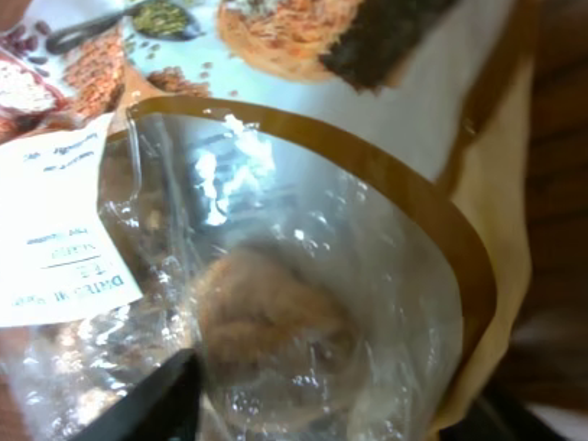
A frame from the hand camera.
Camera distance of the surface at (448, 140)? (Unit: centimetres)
7.3 cm

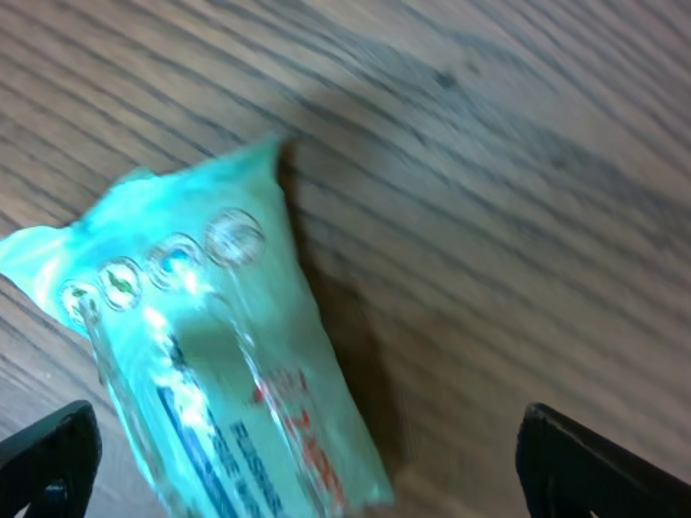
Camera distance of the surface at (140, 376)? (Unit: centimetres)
11.0 cm

